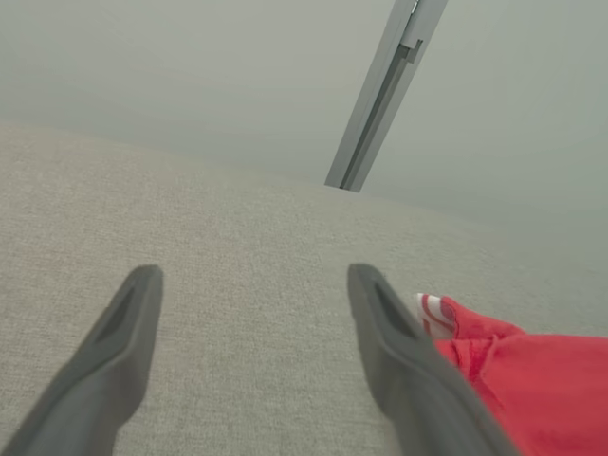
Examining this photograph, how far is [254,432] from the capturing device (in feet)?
0.650

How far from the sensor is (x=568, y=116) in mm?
827

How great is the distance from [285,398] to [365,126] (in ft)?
2.076

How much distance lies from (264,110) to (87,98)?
0.865 feet

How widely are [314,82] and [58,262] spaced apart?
55.1 centimetres

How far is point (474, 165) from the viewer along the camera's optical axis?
85.2cm

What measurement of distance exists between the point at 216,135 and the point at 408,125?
31.5cm

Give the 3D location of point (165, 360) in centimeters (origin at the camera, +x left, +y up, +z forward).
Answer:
(6.5, -6.3, 21.4)

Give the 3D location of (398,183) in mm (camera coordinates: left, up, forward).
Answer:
(-167, 78, 847)

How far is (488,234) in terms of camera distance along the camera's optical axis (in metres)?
0.490

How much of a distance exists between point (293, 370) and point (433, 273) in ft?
0.562

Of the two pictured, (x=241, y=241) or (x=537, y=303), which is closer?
(x=241, y=241)

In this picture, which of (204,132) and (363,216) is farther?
(204,132)

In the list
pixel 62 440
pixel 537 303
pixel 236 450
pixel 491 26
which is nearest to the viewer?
pixel 62 440

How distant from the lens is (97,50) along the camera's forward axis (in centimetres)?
63.7

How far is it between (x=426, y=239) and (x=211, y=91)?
42.7 cm

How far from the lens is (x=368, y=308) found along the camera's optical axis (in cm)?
9.1

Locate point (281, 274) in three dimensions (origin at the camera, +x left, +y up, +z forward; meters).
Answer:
(0.015, -0.030, 0.303)

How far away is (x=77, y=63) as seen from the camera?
0.641 m

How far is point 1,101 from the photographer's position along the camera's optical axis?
25.46 inches

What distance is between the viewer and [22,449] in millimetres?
59

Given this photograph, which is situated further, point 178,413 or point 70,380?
point 178,413

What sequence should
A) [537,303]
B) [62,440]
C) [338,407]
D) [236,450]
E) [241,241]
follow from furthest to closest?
1. [537,303]
2. [241,241]
3. [338,407]
4. [236,450]
5. [62,440]
